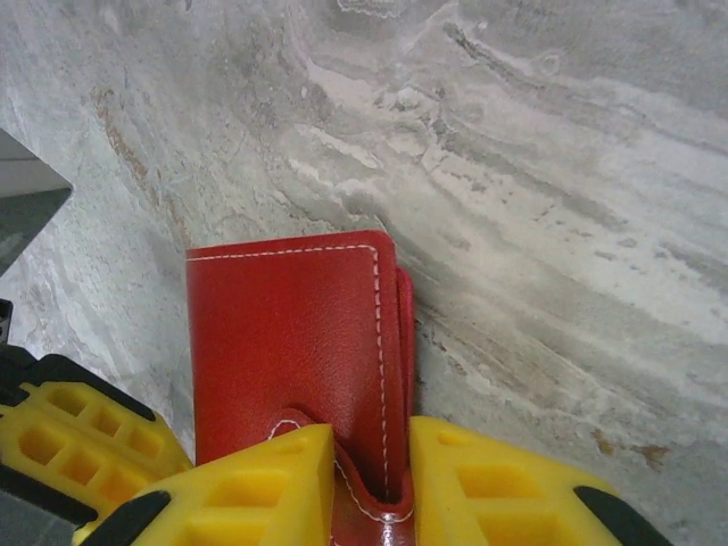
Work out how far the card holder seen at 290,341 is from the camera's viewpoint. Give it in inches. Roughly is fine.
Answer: 4 inches
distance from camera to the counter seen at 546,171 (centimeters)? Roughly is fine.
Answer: 8 centimeters
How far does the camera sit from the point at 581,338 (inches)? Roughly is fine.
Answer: 3 inches
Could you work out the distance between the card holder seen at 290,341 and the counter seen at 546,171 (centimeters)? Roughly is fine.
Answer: 7 centimeters
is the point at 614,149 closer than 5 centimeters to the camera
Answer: nope
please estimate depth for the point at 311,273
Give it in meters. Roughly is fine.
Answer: 0.10 meters
